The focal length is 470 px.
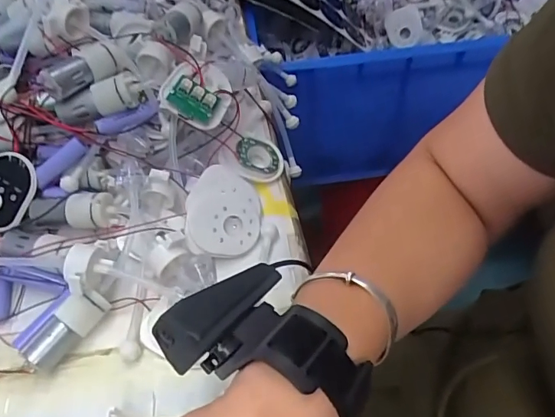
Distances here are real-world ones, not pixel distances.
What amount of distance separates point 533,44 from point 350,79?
35.4 cm

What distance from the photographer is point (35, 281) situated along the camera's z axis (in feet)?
1.10

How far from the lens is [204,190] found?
349 millimetres

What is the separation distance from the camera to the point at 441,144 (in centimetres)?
29.6

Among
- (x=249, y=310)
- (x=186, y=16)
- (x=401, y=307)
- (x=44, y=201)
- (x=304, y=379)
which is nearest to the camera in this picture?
(x=304, y=379)

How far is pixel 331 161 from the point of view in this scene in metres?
0.69

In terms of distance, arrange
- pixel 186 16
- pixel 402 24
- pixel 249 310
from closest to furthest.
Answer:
pixel 249 310 < pixel 186 16 < pixel 402 24

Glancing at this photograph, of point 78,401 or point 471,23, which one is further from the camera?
point 471,23

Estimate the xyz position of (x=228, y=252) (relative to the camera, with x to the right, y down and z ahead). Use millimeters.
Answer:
(-37, 33, 349)

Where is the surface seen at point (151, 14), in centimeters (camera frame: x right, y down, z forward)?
(-12.1, -18.6, 44.8)

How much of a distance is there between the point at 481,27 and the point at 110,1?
497 mm

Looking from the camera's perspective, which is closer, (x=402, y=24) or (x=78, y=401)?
(x=78, y=401)

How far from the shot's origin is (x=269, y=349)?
20.5 centimetres

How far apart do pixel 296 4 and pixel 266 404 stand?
1.823 ft

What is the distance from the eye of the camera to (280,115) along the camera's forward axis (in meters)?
0.49

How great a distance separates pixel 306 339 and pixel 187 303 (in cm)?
6.2

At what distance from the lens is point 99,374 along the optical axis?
30.8cm

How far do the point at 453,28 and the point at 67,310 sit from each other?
63.7 cm

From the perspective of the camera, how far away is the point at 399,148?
696 mm

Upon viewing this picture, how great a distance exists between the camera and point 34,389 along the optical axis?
0.997ft

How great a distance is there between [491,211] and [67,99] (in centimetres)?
31.1

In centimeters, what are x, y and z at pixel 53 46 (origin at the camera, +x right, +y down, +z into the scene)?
(-18.7, -13.5, 38.8)
